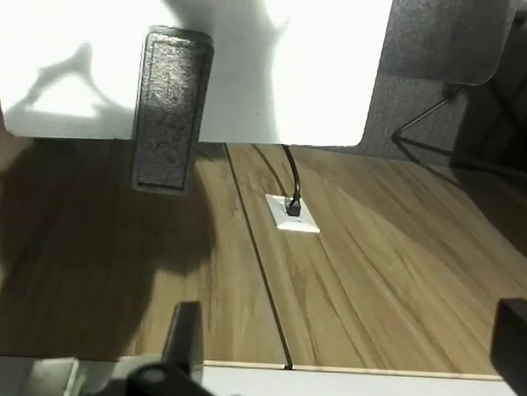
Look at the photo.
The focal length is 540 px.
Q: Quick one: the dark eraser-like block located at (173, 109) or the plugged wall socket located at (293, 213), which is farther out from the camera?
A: the plugged wall socket
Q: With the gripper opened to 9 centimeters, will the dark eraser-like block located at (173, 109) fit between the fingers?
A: yes
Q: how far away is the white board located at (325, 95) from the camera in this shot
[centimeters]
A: 44.9 centimeters
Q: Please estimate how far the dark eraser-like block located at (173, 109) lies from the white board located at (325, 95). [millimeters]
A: 127 millimeters
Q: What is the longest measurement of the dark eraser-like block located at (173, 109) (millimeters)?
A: 126 millimeters
